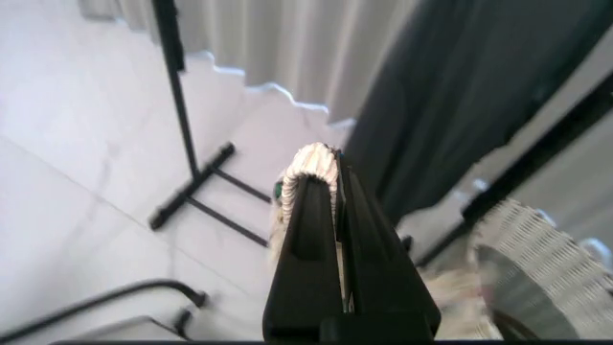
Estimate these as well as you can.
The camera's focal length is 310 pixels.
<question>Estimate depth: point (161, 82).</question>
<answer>About 1340 millimeters.</answer>
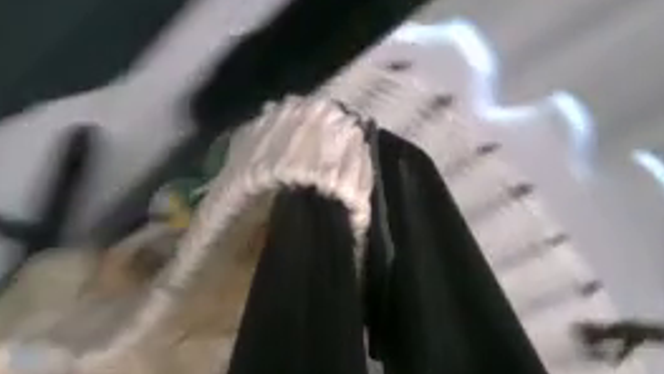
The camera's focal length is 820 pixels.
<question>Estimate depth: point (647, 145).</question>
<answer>About 1212 millimeters.</answer>
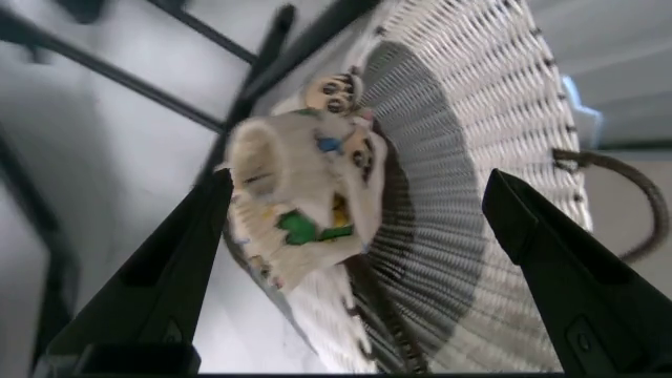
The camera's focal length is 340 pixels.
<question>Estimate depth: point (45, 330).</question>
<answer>About 514 millimeters.</answer>
